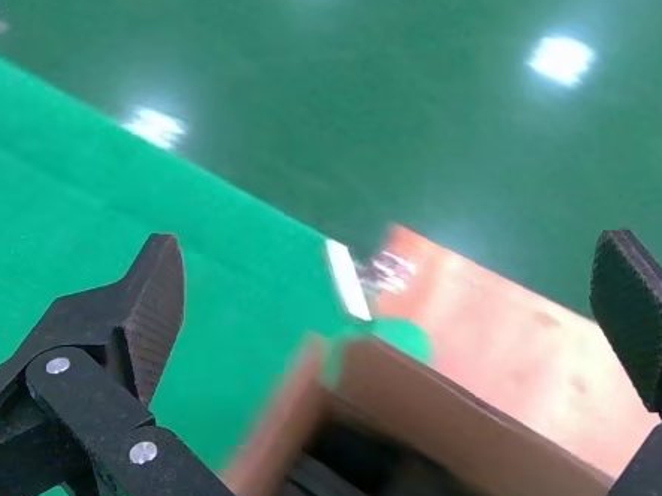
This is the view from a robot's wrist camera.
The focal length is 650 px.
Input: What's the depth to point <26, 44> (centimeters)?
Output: I'd estimate 64.7 cm.
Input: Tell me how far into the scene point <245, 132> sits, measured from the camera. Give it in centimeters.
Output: 61.3 cm.
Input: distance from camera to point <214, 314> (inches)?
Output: Roughly 21.8 in.
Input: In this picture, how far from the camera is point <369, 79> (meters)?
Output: It's roughly 0.634 m from the lens.
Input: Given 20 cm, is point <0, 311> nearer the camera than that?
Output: no
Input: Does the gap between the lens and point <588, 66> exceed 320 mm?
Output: yes
